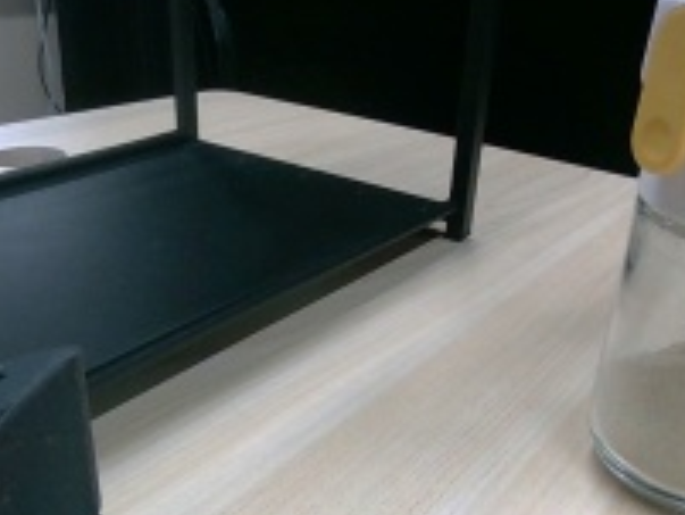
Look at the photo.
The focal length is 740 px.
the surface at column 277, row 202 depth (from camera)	37 cm
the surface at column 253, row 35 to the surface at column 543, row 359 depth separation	107 cm
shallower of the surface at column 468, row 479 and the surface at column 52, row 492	the surface at column 52, row 492
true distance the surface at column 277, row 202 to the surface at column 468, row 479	21 cm
